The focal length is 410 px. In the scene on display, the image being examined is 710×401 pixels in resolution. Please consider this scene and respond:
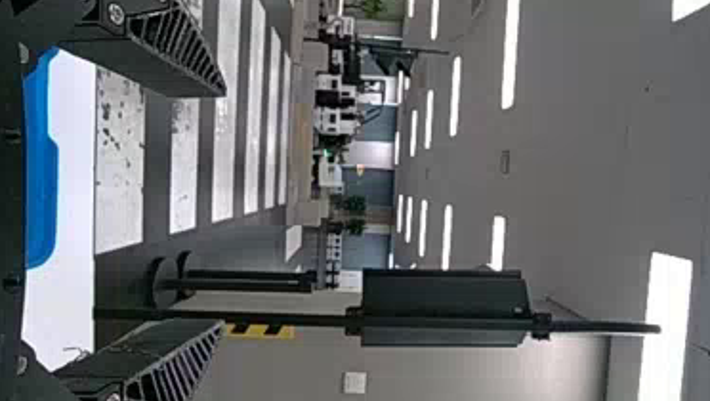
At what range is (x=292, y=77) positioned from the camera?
22.270 ft

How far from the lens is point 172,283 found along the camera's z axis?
8.045 feet

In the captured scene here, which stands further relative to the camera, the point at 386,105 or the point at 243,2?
the point at 386,105

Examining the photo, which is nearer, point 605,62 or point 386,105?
point 605,62

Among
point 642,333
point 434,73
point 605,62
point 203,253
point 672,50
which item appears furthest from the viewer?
point 434,73

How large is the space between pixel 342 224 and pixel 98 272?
436.32 inches

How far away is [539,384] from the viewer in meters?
2.41

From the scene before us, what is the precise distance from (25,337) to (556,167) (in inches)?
136.49

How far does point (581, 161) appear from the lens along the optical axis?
290.4 cm

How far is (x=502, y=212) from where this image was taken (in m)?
4.41

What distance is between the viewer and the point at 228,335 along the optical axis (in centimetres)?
241.5

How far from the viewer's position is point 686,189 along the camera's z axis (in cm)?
189.7

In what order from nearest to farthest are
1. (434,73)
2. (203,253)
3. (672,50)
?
(672,50)
(203,253)
(434,73)

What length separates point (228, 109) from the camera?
11.778 feet

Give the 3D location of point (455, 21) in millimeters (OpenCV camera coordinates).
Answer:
(1728, -3075, 7068)

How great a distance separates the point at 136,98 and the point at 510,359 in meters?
2.53

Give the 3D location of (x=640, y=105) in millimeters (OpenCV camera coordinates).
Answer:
(1628, -541, 2279)

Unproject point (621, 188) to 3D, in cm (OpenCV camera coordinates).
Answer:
(161.2, -7.6, 241.8)

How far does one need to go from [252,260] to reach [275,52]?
268.4 centimetres

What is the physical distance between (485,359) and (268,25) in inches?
166.82

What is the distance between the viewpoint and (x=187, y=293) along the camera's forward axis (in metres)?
2.82

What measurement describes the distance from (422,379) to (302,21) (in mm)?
5875

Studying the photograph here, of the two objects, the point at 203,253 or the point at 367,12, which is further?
the point at 367,12
